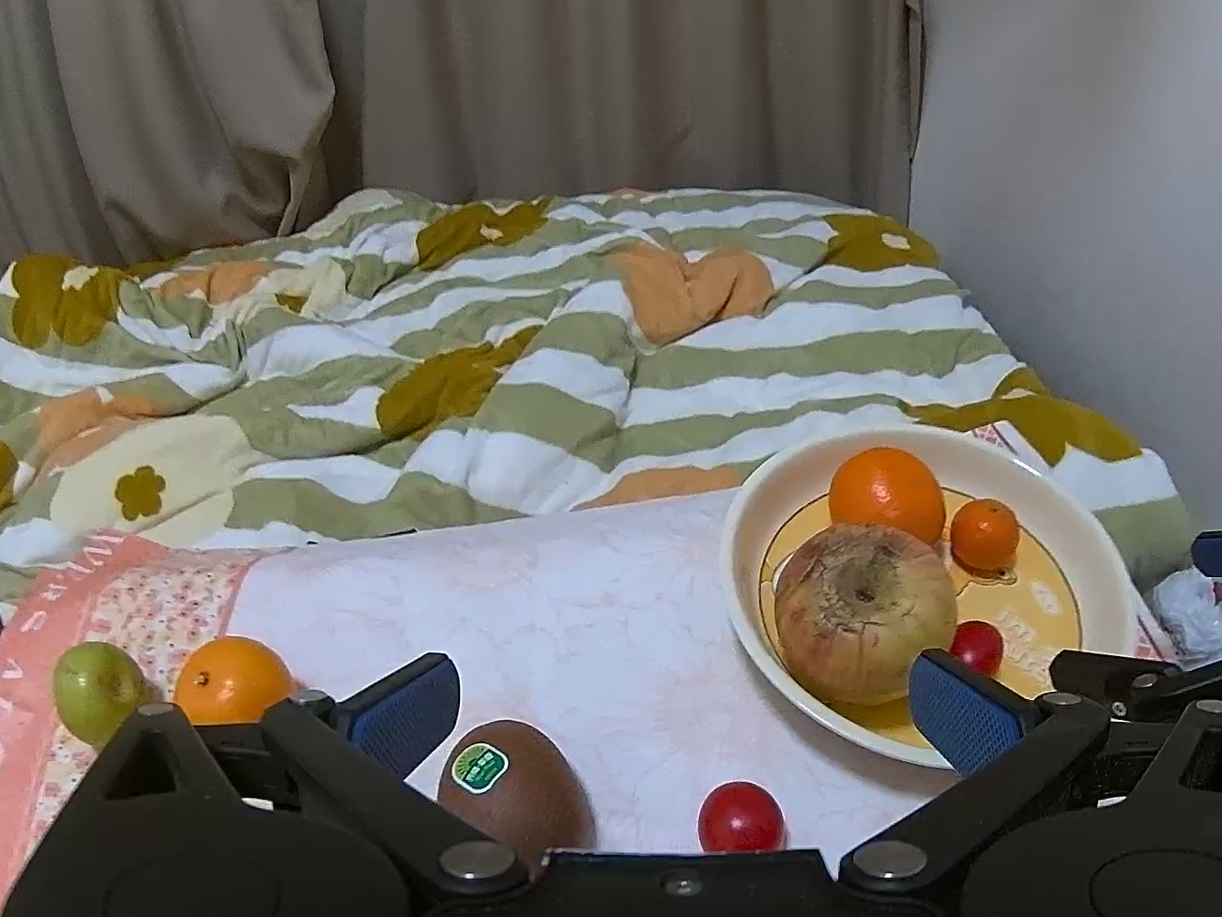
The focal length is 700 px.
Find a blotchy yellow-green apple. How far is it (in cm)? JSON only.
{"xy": [863, 597], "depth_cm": 25.1}
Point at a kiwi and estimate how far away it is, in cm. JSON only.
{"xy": [509, 783], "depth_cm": 22.1}
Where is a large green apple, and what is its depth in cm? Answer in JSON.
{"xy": [98, 681], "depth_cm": 23.2}
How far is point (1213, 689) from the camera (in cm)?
13.8
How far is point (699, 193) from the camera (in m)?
1.210
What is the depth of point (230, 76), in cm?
87.0
